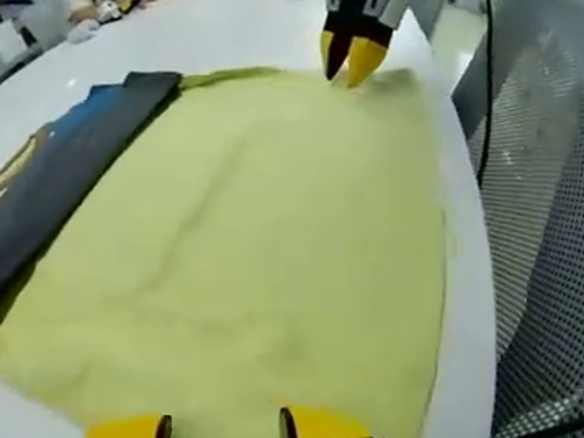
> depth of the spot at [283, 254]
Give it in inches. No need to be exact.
7in or so.
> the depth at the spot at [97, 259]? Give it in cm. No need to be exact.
The spot at [97, 259] sits about 19cm away.
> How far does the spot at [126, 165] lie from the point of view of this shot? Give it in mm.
Roughly 254mm from the viewpoint.
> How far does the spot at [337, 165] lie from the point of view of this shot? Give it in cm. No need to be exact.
Roughly 23cm from the viewpoint.
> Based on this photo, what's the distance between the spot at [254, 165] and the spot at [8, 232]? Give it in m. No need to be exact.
Around 0.20m, point to point.
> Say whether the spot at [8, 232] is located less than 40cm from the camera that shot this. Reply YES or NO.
YES
